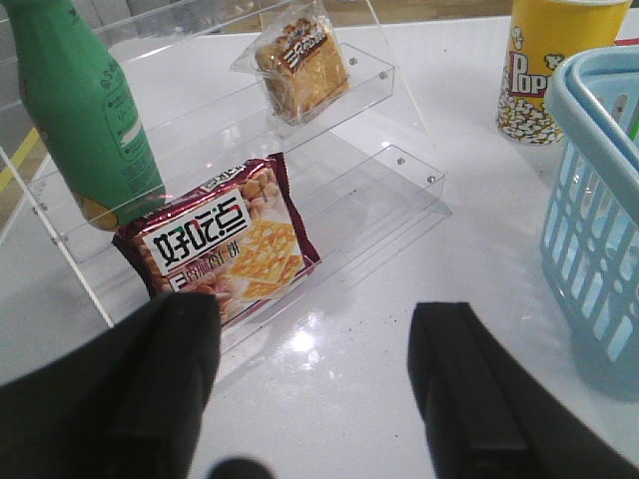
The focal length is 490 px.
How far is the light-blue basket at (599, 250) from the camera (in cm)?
37.9
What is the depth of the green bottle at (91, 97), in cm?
30.7
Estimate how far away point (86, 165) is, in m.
0.338
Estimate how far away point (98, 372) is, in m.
0.079
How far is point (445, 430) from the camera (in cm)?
8.3
